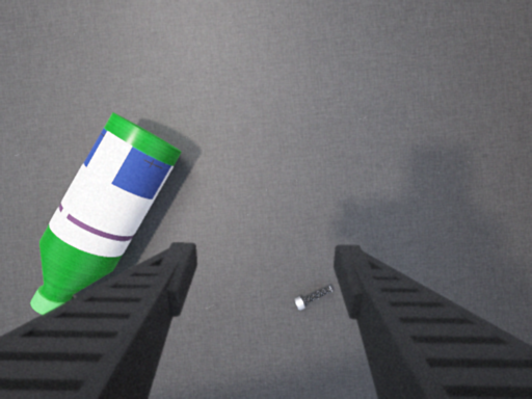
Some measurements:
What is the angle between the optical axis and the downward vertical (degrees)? 2
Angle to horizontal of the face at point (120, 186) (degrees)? 23
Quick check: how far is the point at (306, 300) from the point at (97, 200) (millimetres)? 209
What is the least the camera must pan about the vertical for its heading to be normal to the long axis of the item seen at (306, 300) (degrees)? 25
